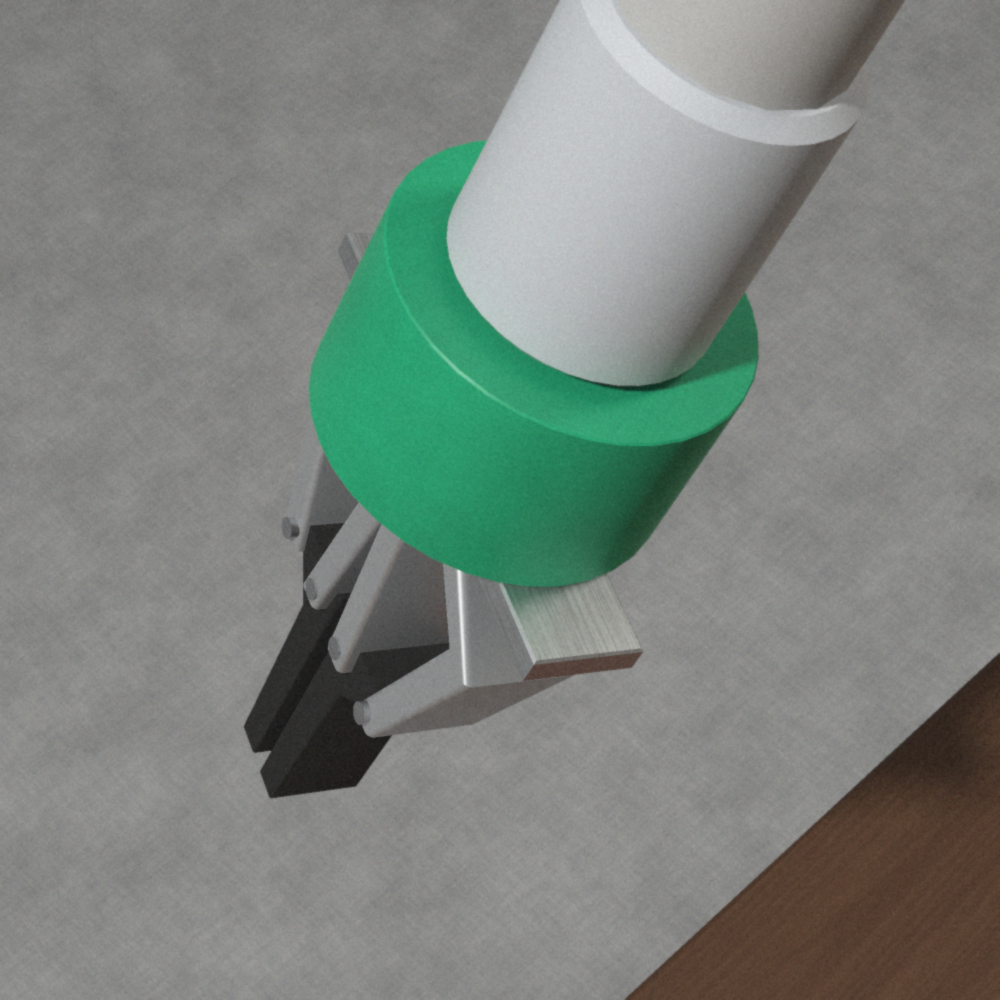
front-most of the spot at x=591, y=172, the spot at x=294, y=956 - The spot at x=591, y=172
camera distance difference the spot at x=205, y=60 vs the spot at x=859, y=975 - 59 inches
the spot at x=478, y=261 distance from lens - 16 inches
far object the spot at x=735, y=134 vs the spot at x=859, y=138 - The spot at x=859, y=138
dist the spot at x=859, y=138 to the spot at x=859, y=975 - 56 inches
